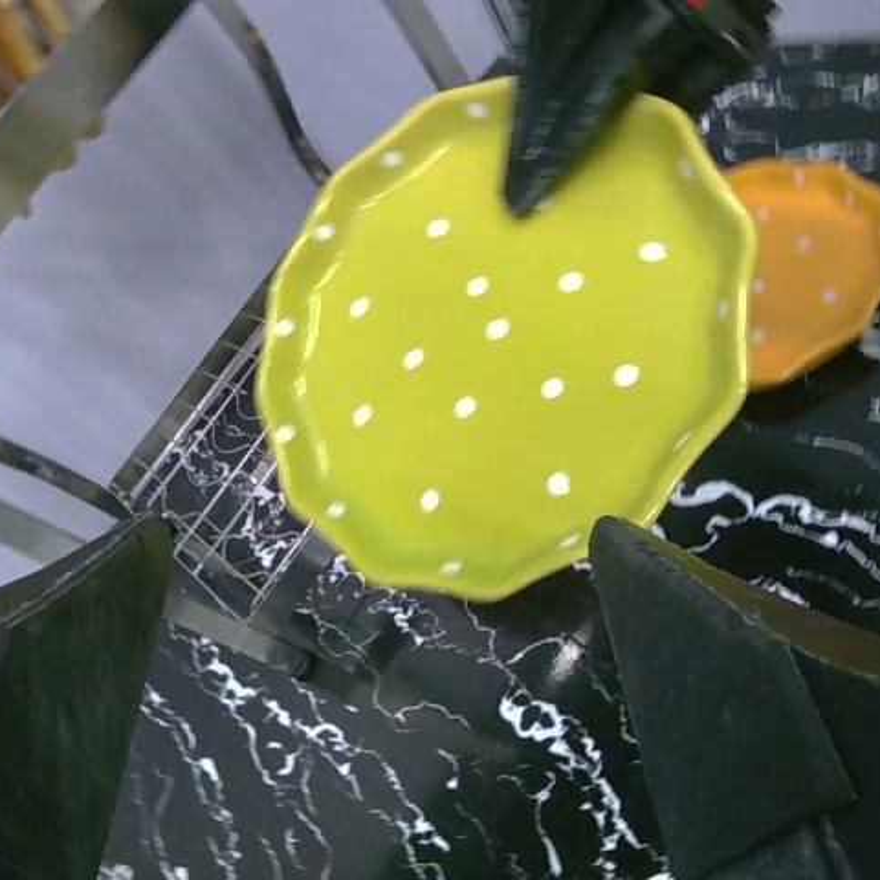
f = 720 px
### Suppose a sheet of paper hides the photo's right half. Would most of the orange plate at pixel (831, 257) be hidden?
yes

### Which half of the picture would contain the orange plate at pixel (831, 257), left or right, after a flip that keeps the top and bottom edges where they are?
left

